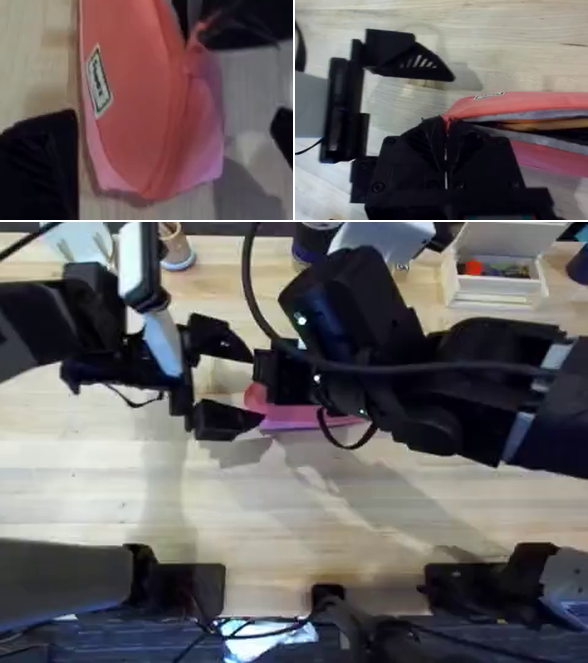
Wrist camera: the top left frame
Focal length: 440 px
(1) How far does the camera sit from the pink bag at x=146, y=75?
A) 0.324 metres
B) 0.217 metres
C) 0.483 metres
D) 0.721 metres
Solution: B) 0.217 metres
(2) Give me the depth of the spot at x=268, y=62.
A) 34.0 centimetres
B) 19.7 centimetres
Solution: A) 34.0 centimetres
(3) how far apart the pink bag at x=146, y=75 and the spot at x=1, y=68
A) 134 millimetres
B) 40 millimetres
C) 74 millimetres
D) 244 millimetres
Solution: A) 134 millimetres
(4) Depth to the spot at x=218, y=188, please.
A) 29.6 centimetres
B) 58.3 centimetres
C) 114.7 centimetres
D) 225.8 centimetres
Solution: A) 29.6 centimetres
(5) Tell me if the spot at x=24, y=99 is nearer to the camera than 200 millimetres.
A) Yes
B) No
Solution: B) No
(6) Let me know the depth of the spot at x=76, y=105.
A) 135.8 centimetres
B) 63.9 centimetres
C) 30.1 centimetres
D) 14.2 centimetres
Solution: C) 30.1 centimetres
